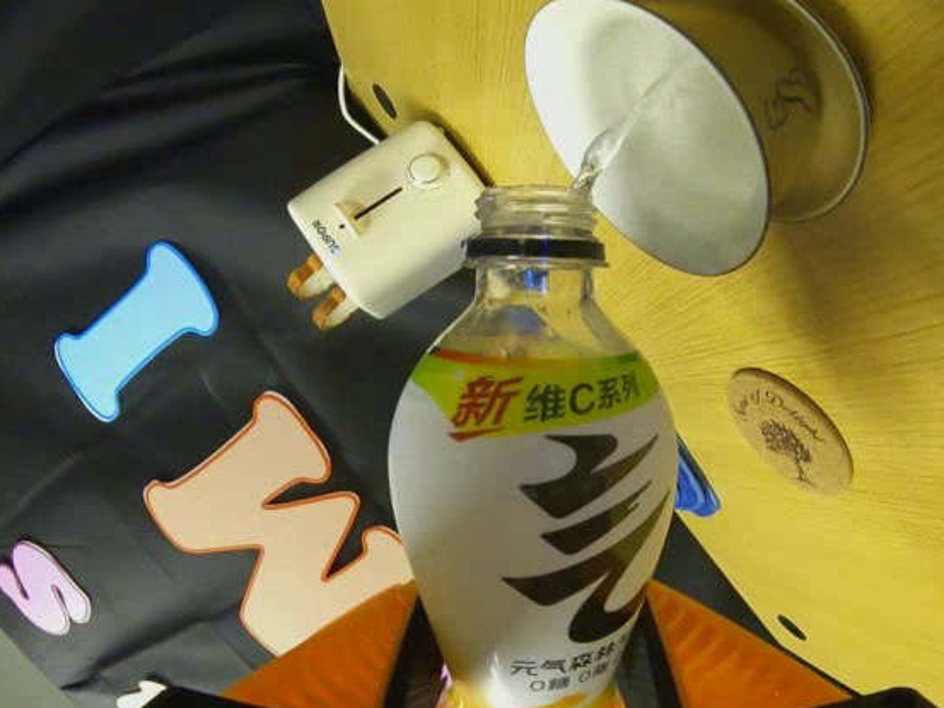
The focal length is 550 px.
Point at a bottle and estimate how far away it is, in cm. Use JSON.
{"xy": [533, 420], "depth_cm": 8.3}
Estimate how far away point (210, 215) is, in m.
0.66
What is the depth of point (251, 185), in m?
0.67
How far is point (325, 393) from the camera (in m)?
0.69
